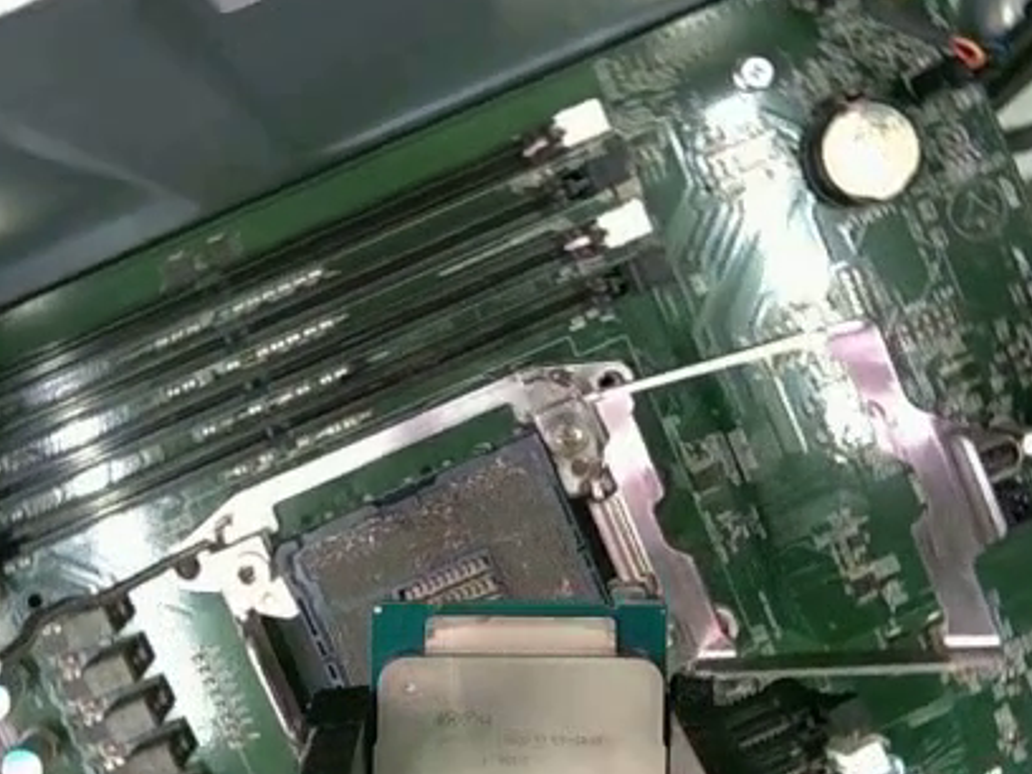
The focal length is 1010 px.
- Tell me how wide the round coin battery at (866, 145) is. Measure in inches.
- 0.9 in
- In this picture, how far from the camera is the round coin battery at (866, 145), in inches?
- 7.9 in
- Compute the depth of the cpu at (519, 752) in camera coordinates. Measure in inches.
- 5.8 in
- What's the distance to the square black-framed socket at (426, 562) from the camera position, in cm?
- 20.3 cm
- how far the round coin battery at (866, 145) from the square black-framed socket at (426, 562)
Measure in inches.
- 4.8 in
